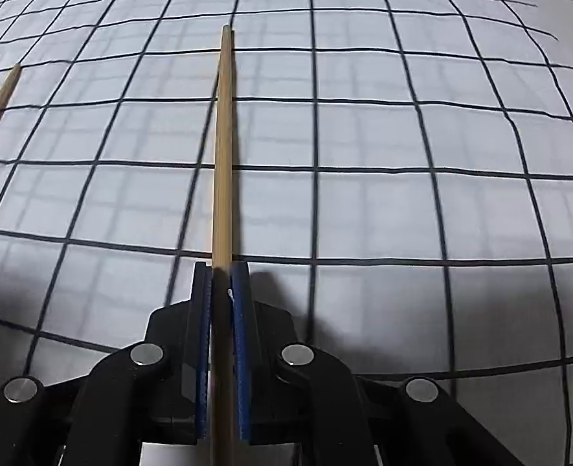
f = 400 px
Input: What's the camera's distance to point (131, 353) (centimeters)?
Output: 7.4 centimeters
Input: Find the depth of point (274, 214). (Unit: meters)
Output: 0.146 meters
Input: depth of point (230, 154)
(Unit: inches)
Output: 6.2 inches
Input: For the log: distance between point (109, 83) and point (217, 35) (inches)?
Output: 2.6 inches
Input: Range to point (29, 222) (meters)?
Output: 0.144 meters
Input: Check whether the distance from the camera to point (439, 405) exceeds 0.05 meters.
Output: Yes
